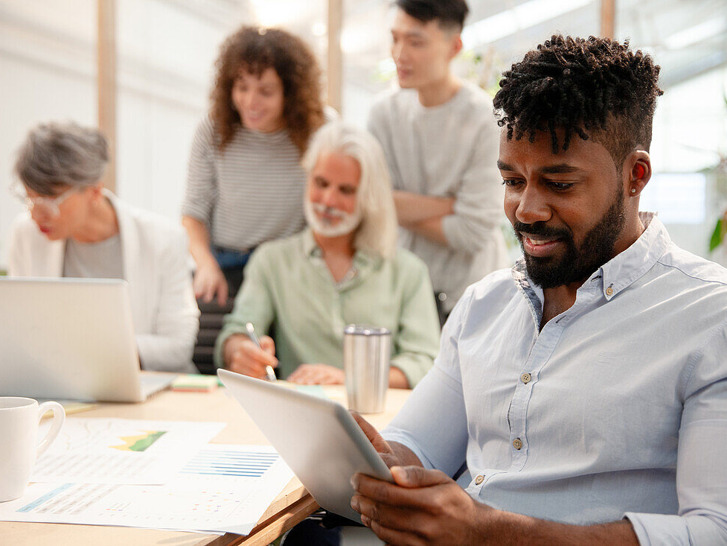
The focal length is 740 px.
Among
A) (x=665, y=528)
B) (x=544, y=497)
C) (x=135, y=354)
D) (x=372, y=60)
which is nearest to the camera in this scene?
(x=665, y=528)

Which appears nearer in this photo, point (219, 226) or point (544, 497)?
point (544, 497)

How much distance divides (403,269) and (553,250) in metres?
1.16

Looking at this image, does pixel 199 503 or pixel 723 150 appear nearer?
pixel 199 503

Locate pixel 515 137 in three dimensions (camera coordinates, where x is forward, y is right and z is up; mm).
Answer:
(1120, 229, 205)

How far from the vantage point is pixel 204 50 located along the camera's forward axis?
14.8ft

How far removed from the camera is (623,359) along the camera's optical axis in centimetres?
104

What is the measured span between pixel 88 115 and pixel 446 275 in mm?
3064

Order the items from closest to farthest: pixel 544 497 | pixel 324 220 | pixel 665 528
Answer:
pixel 665 528 < pixel 544 497 < pixel 324 220

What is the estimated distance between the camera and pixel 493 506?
1123mm

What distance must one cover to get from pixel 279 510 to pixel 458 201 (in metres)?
1.76

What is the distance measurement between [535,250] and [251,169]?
1805mm

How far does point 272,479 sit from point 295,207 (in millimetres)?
1786

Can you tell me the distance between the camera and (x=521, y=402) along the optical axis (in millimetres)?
1121

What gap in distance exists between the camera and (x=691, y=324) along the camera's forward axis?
1012 millimetres

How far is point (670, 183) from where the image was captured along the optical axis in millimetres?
3417

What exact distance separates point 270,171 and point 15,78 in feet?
9.87

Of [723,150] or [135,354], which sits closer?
[135,354]

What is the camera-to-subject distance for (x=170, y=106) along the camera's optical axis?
459 cm

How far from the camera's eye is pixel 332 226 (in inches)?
89.5

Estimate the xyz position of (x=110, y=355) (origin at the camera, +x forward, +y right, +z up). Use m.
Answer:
(1.47, -0.50, -0.16)

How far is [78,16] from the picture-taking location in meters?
4.67

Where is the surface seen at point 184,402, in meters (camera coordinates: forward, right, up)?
(1.59, -0.38, -0.28)
